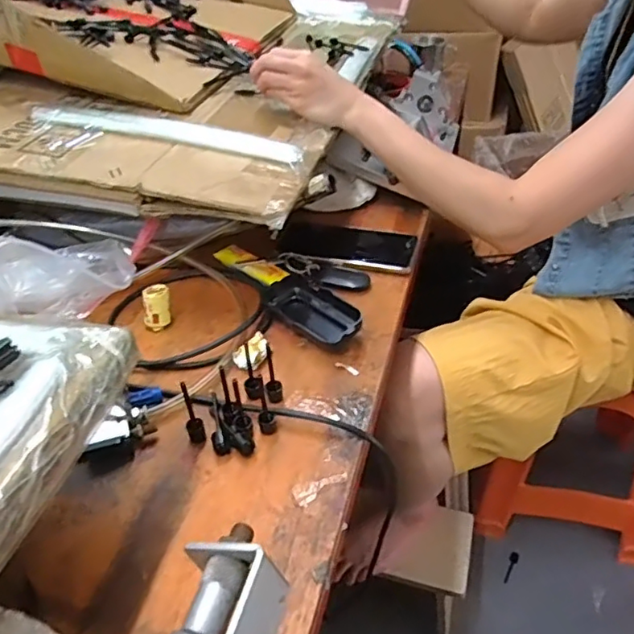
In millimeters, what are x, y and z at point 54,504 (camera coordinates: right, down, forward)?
(-199, 142, 427)

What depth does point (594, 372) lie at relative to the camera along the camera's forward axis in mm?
687

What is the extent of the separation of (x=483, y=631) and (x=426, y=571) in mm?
228

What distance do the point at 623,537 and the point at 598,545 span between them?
0.154 ft

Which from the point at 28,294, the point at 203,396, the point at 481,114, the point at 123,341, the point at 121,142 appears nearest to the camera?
the point at 123,341

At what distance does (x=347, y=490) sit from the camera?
424mm

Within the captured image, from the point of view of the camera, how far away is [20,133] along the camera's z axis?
63.9 cm

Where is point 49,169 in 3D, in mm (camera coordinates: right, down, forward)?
(-278, -153, 585)

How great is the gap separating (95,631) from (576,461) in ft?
4.006

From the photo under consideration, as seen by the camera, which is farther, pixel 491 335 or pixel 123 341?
pixel 491 335

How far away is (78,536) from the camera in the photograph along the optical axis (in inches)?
16.02

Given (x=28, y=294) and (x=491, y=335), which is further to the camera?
(x=491, y=335)

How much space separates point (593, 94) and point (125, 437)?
713 millimetres

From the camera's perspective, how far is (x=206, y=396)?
1.626 feet

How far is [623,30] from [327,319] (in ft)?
1.689

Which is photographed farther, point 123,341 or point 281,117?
point 281,117

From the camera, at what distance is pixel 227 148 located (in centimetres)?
61.1

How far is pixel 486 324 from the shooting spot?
0.686m

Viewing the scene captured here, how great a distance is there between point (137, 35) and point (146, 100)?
0.579 ft

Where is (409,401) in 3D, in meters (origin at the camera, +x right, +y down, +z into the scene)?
(0.104, 0.094, 0.631)

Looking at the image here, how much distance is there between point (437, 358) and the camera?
2.080ft

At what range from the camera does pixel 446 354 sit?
644 millimetres

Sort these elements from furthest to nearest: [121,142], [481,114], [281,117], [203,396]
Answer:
[481,114]
[281,117]
[121,142]
[203,396]
